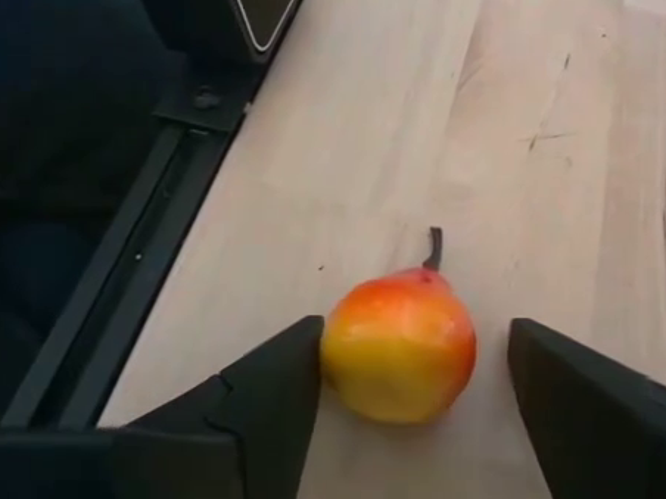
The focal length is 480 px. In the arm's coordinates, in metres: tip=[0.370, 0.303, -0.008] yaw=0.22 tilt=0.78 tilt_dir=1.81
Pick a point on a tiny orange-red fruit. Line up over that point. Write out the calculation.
Tiny orange-red fruit: pixel (400, 339)
Where the gripper would land: (426, 334)
Offset right in the picture ≈ -0.007 m
Offset up in the picture ≈ -0.008 m
Picture right, in the arm's axes = (cos(yaw), sin(yaw)) = (cos(0.22), sin(0.22)) = (0.976, 0.218)
Picture up, in the arm's axes = (-sin(yaw), cos(yaw)) = (-0.218, 0.976)
Move = offset right × picture right + offset up × picture up = -0.007 × (0.976, 0.218) + (-0.008) × (-0.218, 0.976) = (-0.005, -0.009) m
New position = tip + move = (0.370, 0.303) + (-0.005, -0.009) = (0.365, 0.294) m
Distance to move = √((-0.005)² + (-0.009)²) = 0.010 m
Already lined up (within 0.02 m)? 0.010 < 0.02, so yes
